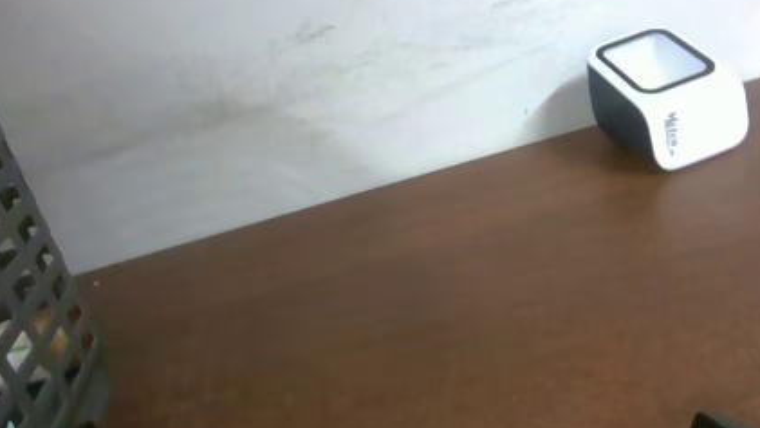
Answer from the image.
(1) From this photo, how wide is the small white box-shaped scanner at (668, 96)? Give it in centimeters. No need to be exact.
Solution: 12 centimeters
